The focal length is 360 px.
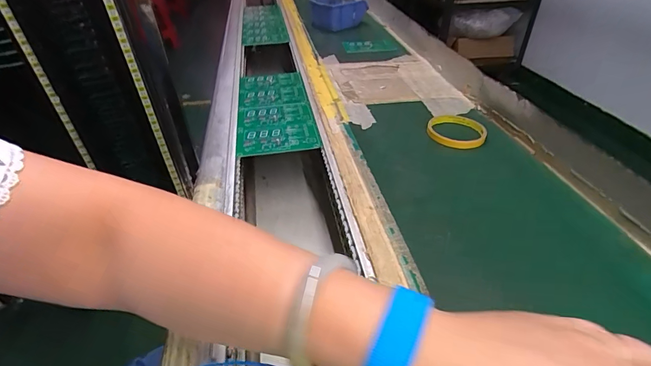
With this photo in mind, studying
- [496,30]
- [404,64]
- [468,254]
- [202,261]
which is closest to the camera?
[202,261]

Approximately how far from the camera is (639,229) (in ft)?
1.173

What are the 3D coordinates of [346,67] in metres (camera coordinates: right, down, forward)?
(0.046, -0.252, 0.781)

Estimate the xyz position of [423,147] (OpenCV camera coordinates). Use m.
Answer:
(0.141, -0.051, 0.513)

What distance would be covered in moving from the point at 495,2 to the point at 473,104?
2254 mm

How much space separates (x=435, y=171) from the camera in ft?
1.495

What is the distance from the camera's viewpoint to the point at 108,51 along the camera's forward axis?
928 millimetres

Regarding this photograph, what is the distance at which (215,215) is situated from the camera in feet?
0.770

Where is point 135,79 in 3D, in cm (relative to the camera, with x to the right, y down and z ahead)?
(-41.7, -22.7, 78.4)

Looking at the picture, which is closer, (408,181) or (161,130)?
(408,181)

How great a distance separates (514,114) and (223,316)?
0.491 metres

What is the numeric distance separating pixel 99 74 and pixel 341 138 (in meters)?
0.796

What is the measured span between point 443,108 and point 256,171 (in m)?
0.346

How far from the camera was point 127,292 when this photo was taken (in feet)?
0.732

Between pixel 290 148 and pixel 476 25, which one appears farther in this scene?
pixel 476 25

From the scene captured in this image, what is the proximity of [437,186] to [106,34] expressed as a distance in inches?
36.42

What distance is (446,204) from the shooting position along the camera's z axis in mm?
405

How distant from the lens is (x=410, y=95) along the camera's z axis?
2.190ft

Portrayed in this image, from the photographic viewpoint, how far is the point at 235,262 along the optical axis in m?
0.208

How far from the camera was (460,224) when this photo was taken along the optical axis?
0.391 m

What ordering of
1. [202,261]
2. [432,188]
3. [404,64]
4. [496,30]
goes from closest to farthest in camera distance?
[202,261] < [432,188] < [404,64] < [496,30]

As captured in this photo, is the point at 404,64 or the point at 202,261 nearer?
the point at 202,261

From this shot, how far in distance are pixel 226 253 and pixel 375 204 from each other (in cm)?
22.4
